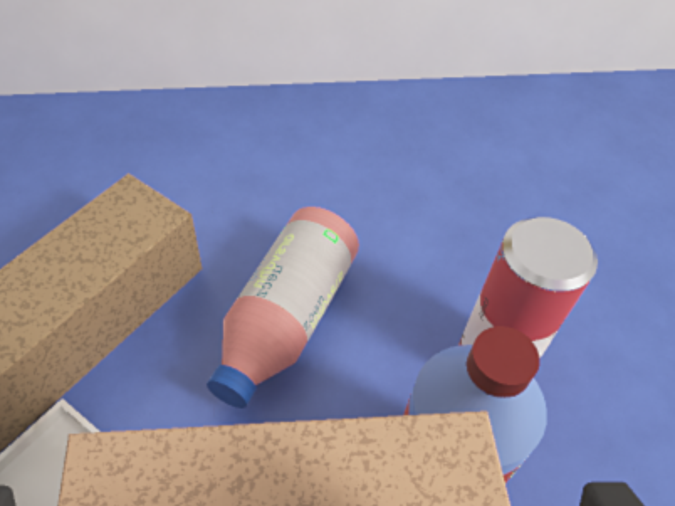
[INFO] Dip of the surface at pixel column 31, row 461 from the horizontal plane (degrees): 0
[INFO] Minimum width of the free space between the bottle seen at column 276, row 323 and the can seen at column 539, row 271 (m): 0.096
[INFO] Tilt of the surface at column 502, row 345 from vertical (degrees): 90
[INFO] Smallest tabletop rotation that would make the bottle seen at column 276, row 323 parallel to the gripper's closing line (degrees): 64
